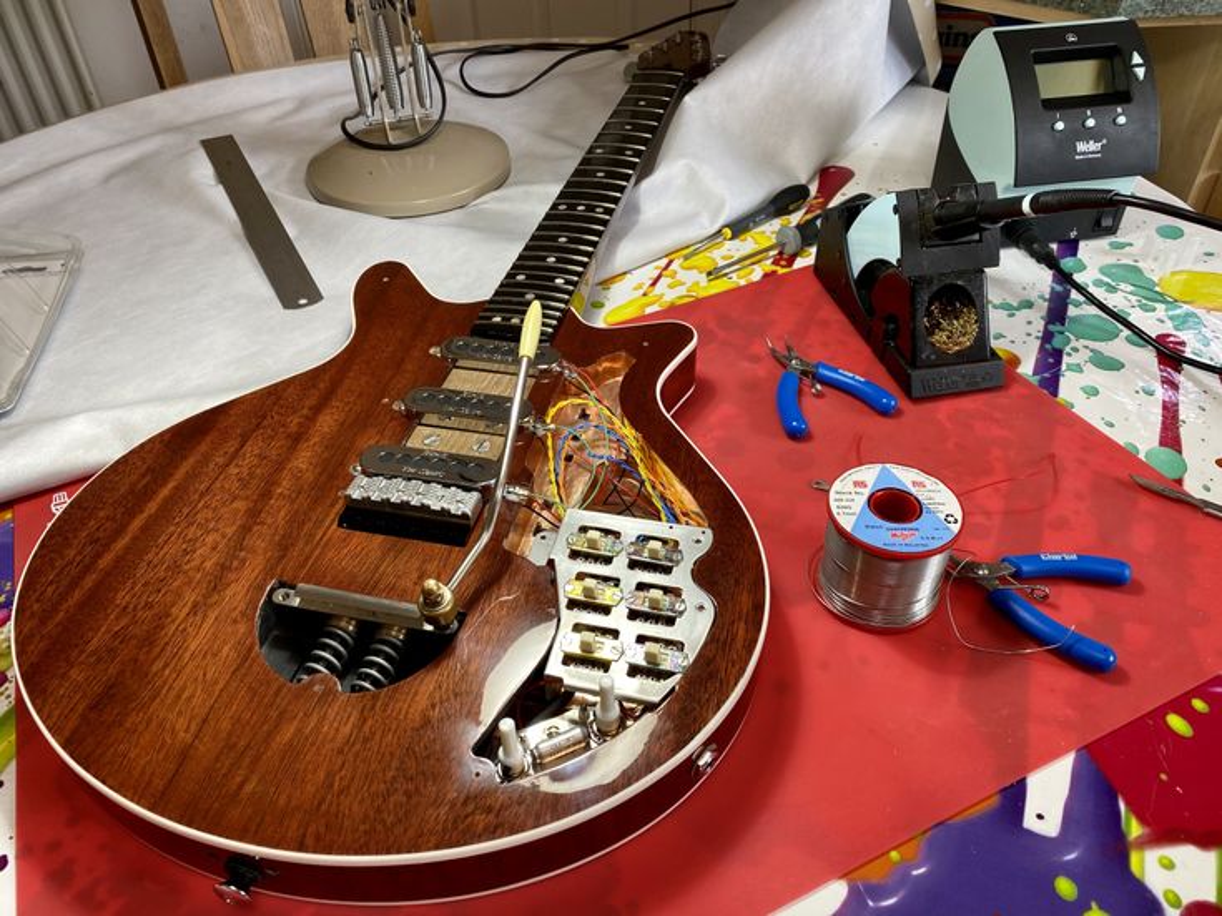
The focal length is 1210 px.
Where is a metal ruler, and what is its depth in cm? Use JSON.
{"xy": [261, 225], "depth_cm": 88.5}
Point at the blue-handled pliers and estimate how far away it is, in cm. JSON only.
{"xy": [1028, 610], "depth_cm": 58.1}
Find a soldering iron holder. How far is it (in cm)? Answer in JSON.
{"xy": [915, 288], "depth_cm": 69.8}
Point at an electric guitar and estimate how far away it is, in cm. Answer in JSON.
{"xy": [339, 619], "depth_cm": 55.3}
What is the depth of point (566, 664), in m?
0.52
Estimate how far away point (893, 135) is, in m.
1.00
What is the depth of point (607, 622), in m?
0.53
